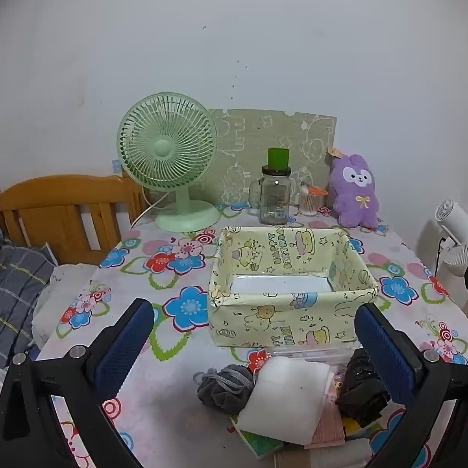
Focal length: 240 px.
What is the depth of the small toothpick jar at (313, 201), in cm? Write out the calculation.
Actual span ≈ 7.3 cm
Edge pixels: (299, 197), (323, 205)
Span in pixels = √((323 − 299)² + (205 − 197)²) = 25 px
Depth = focal length × actual span ÷ span in pixels = 240 × 7.3 ÷ 25 = 70.1 cm
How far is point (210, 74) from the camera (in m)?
0.562
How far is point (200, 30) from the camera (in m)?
0.493
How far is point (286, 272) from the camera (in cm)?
40.4
